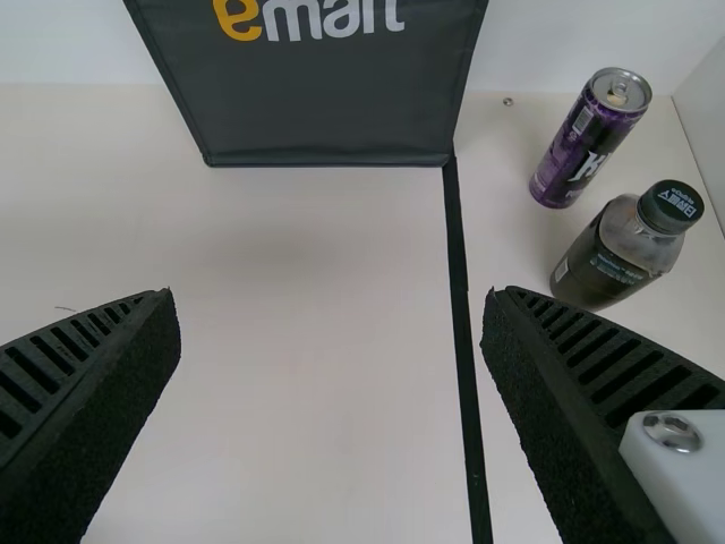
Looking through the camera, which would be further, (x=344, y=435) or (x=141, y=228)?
(x=141, y=228)

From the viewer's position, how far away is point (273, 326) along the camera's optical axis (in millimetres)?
450

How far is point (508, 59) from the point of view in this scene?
55.3 cm

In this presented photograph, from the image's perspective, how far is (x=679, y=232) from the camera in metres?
0.330

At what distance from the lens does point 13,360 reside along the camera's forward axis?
7.8cm

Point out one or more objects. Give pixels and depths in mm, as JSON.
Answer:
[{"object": "capped bottle", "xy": [623, 251], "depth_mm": 357}, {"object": "can", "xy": [589, 136], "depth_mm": 414}]

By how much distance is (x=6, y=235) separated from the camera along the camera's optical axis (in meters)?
0.491

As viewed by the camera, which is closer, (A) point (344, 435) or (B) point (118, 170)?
(A) point (344, 435)

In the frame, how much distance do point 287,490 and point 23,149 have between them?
0.515 metres

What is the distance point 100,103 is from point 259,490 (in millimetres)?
517

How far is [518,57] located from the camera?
550 millimetres

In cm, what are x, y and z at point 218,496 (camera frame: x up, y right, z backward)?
(-19.6, -12.6, -38.3)

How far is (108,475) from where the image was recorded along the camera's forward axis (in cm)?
8.0

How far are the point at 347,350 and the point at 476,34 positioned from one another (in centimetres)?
31.2

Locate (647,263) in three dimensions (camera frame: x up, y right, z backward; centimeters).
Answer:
(0.6, 22.7, -35.2)

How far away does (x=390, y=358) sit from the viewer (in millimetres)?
438

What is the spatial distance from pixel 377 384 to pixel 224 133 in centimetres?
31.2

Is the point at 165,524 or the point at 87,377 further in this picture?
the point at 165,524
